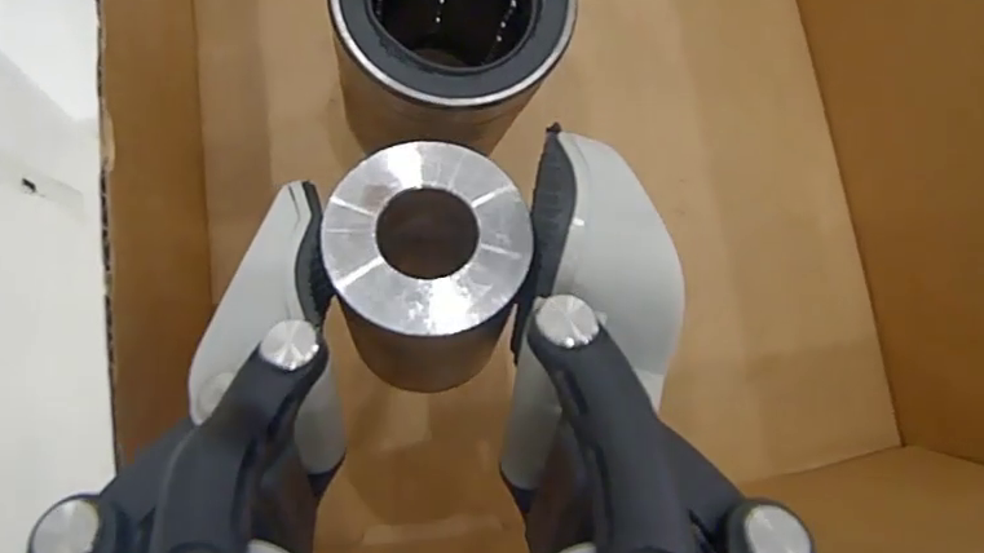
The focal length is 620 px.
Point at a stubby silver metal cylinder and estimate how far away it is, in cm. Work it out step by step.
Location: (427, 317)
Opposite edges: (339, 298), (531, 223)
Apparent size = √((531 − 339)² + (298 − 223)²) = 206 px
Actual size ≈ 3.5 cm
Distance from the camera = focal length × actual size / apparent size = 620 × 3.5 / 206 = 10.5 cm
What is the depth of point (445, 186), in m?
0.111
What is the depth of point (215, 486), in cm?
6.8
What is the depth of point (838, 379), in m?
0.186
